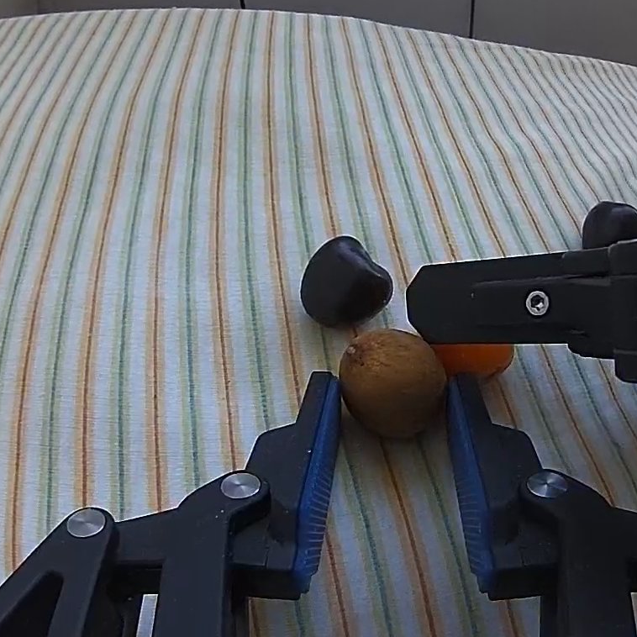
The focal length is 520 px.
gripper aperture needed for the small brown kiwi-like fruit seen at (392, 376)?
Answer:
2.4 cm
